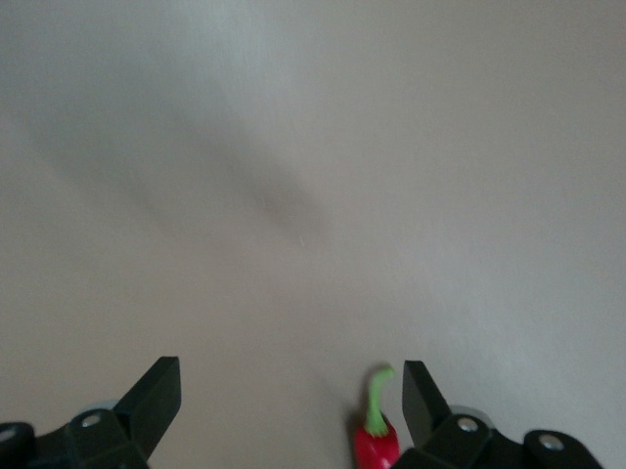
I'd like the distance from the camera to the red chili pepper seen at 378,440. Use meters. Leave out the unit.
0.290
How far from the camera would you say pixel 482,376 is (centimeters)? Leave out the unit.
30.8
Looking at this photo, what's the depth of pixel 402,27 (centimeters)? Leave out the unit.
27.9
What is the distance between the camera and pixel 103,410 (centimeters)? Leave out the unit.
10.9
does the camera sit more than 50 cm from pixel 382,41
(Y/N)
N
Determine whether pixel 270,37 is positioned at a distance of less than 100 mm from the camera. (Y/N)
N
